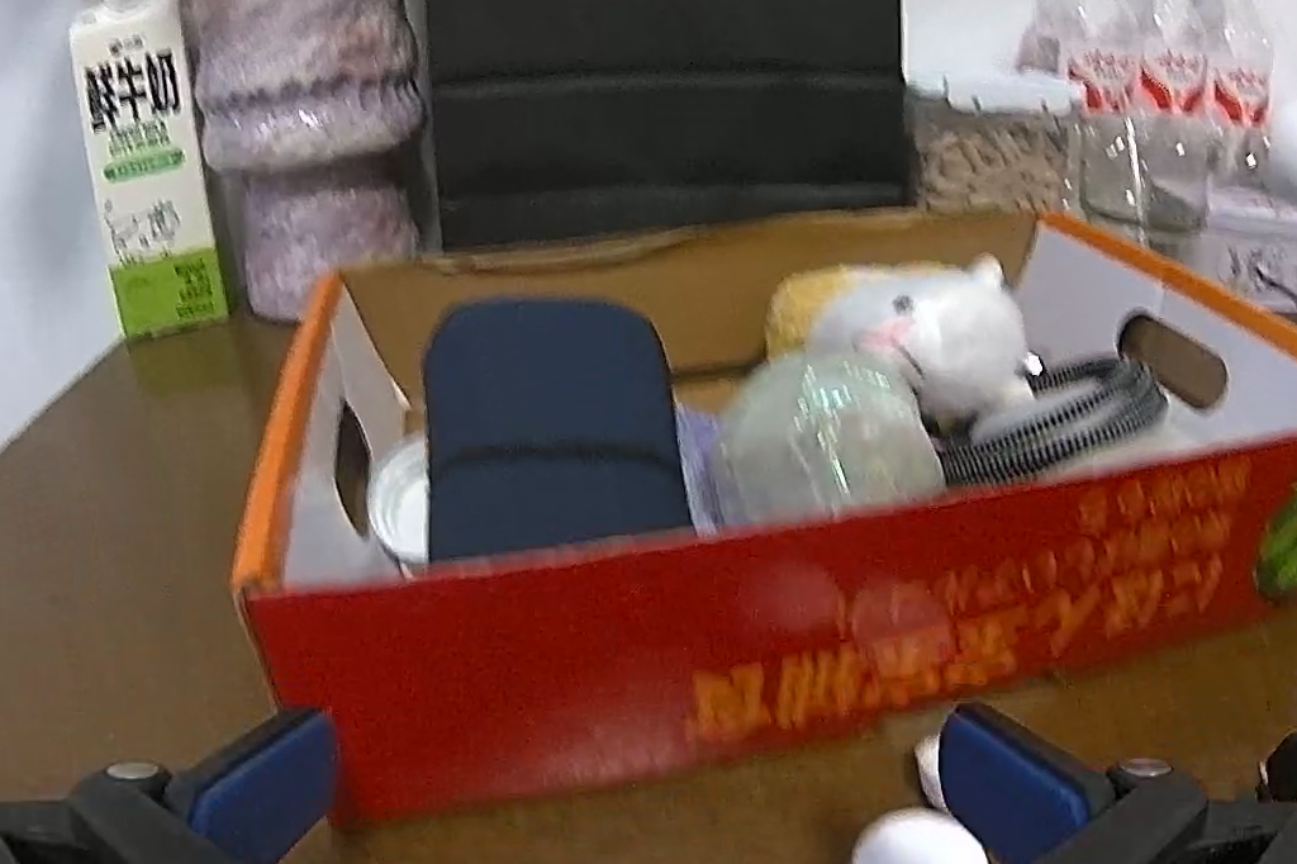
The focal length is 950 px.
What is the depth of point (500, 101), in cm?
47.0
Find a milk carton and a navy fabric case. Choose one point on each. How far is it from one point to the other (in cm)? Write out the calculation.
Milk carton: pixel (129, 51), depth ~ 45.3 cm
Navy fabric case: pixel (552, 406), depth ~ 25.6 cm
Gap across the image ~ 35.8 cm
Depth gap = 45.3 - 25.6 = 19.7 cm
Straight-line distance = sqrt(gap across the image**2 + depth gap**2) = sqrt(35.8**2 + 19.7**2) = 40.9 cm
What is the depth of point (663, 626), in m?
0.188
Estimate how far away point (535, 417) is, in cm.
25.2
